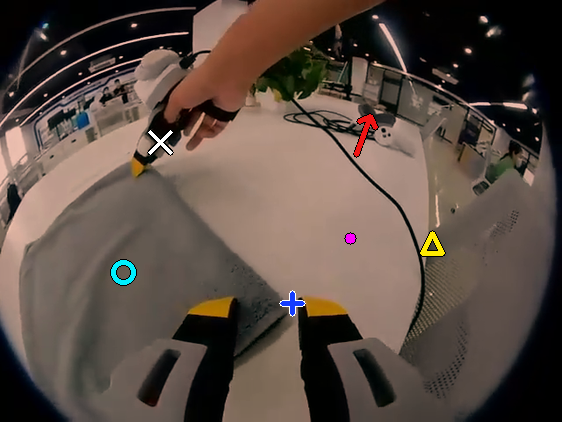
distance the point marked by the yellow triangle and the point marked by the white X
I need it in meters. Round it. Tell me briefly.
Somewhere around 0.39m.
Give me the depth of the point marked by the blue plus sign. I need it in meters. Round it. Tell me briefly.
Roughly 0.13m from the viewpoint.
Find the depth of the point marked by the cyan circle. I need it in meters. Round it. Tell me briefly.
Around 0.13m.
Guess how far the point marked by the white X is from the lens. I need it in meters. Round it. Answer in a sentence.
The point marked by the white X sits about 0.20m away.
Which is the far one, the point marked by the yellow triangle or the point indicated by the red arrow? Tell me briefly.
Farther: the point indicated by the red arrow
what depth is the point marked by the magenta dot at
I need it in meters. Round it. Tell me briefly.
0.19m or so.
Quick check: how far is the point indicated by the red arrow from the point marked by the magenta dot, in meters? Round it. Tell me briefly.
approx 0.59m
